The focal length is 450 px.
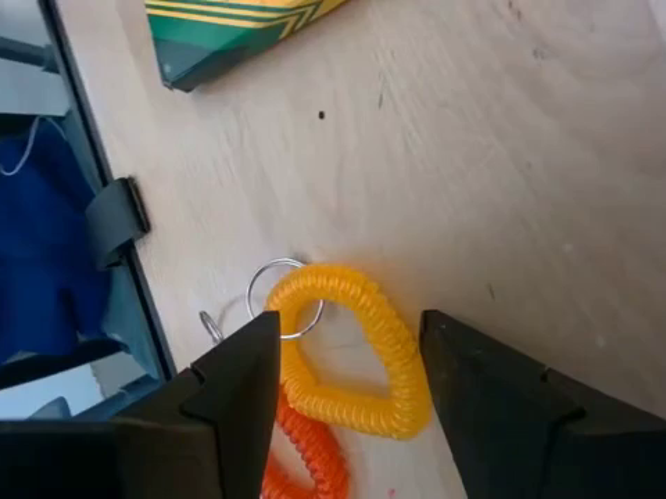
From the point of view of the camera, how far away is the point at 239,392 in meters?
0.07

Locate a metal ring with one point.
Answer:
(250,307)

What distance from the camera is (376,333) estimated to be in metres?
0.11

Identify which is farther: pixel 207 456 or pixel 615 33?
pixel 615 33

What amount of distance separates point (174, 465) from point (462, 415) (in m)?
0.06

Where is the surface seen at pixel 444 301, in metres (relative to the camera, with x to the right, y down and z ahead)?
(0.026, 0.012, 0.107)

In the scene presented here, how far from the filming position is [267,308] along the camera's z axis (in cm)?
12.9

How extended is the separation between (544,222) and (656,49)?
1.33 inches

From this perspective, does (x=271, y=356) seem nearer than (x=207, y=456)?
No

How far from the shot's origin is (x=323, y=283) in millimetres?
115

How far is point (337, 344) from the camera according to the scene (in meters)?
0.13

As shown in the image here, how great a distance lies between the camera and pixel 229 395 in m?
0.06

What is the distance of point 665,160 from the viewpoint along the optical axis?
8.0 centimetres

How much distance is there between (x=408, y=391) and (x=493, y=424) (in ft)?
0.12

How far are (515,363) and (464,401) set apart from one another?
0.01m

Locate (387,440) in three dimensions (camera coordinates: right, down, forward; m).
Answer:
(0.015, 0.054, 0.126)

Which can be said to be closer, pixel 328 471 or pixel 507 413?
pixel 507 413

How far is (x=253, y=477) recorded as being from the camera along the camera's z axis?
7.7 cm
